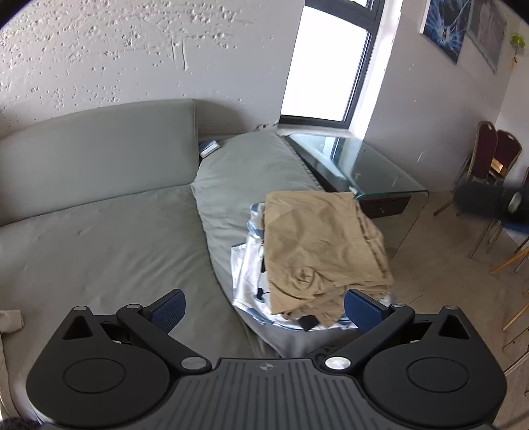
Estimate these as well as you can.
The folded tan garment at pixel (x=322, y=246) and the grey cushion at pixel (x=251, y=171) are 32.6 cm apart.
The real width of the folded tan garment is roughly 19.7 cm.
The folded tan garment is at a depth of 39.3 cm.
The grey cushion appears at a camera distance of 63.0 cm.
